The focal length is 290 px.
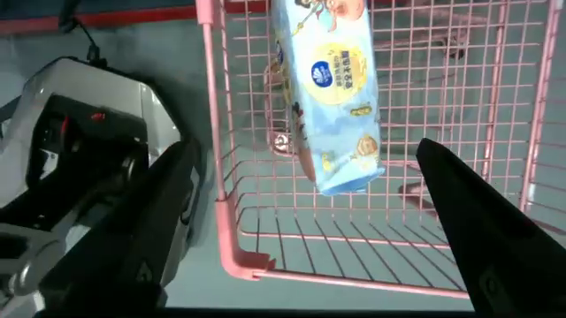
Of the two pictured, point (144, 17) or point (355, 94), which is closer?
point (355, 94)

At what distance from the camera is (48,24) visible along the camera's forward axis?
878mm

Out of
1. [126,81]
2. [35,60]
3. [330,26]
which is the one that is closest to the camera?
[330,26]

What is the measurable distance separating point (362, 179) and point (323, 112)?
0.241 feet

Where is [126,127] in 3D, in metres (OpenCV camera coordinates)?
(-0.408, -0.083, 0.765)

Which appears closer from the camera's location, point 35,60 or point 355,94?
point 355,94

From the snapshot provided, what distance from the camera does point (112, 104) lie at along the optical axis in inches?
29.40

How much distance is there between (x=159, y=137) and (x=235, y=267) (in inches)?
22.97

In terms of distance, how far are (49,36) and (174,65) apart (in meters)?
0.411

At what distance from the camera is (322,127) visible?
0.873 ft

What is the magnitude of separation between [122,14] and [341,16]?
33.61 inches

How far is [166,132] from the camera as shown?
0.769 metres

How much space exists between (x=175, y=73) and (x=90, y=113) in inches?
11.09

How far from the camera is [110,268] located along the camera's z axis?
0.065 m

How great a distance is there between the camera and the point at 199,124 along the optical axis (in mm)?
961

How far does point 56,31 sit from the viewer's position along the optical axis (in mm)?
913

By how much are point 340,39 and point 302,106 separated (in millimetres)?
68

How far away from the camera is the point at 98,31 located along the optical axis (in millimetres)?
917

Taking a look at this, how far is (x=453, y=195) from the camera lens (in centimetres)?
9.7

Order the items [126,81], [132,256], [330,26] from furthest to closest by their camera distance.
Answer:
[126,81] → [330,26] → [132,256]

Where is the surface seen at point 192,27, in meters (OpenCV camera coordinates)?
(-0.274, -0.406, 0.894)

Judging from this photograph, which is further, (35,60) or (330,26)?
(35,60)

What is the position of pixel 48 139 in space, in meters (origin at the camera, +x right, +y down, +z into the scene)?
(-0.631, -0.055, 0.784)
